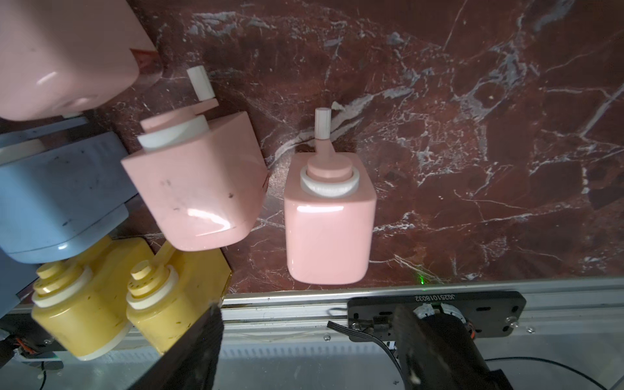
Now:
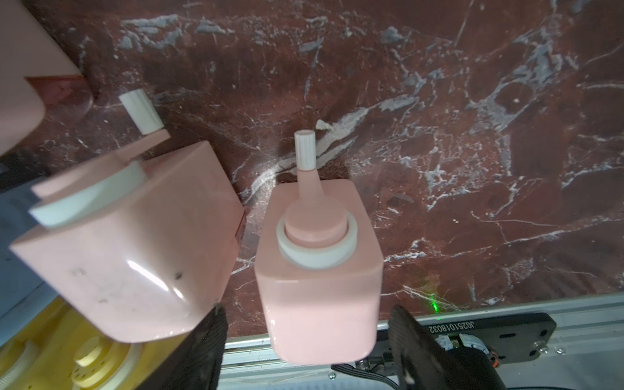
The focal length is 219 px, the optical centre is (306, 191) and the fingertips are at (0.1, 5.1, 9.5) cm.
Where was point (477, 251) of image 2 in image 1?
[459, 227]
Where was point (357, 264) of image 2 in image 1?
[358, 197]
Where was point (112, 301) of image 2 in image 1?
[183, 209]
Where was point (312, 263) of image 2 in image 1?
[326, 192]
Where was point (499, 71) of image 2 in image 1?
[477, 72]
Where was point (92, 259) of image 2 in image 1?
[177, 174]
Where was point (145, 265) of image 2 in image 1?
[211, 183]
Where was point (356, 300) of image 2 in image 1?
[357, 222]
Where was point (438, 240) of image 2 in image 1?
[426, 213]
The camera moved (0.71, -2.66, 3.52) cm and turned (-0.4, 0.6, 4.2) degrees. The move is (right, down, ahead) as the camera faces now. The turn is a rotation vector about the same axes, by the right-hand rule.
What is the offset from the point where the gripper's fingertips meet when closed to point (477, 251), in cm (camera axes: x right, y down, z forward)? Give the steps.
Same point in image 1: (459, 227)
Lens distortion: small
With the camera's turn undone = (459, 227) rotated by (0.4, -0.6, -4.2) degrees = (458, 214)
Disparity in y = 214 - 251 = -37 px
Pixels from centre = 214 - 191 = 23 px
Depth = (focal length * move down - pixels from centre * move ahead) / disparity = (219 * (-2.66) - 23 * 3.52) / (-37) = (-582.54 - 80.96) / (-37) = -663.5 / (-37) = 17.9 cm
Right of the camera ~ 14.0 cm
Down from the camera ~ 4.5 cm
From the fingertips = (right, down, depth) - fingertips = (14.0, 4.5, 17.9) - (0.1, 5.1, 9.5) = (13.9, -0.6, 8.4) cm
Would the fingertips close on that exact spot? no
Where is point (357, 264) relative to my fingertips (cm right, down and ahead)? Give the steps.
Same point in image 1: (358, 197)
Lens distortion: small
With the camera's turn undone = (358, 197) rotated by (0.4, -0.6, -4.2) degrees = (356, 192)
Disparity in y = 192 - 264 = -72 px
Pixels from centre = 192 - 191 = 1 px
Depth = (focal length * move down - pixels from centre * move ahead) / disparity = (219 * (-2.66) - 1 * 3.52) / (-72) = (-582.54 - 3.52) / (-72) = -586.06 / (-72) = 8.1 cm
Right of the camera ~ 1.9 cm
Down from the camera ~ 2.5 cm
From the fingertips = (right, down, depth) - fingertips = (1.9, 2.5, 8.1) - (0.1, 5.1, 9.5) = (1.8, -2.6, -1.4) cm
Would the fingertips close on that exact spot? no
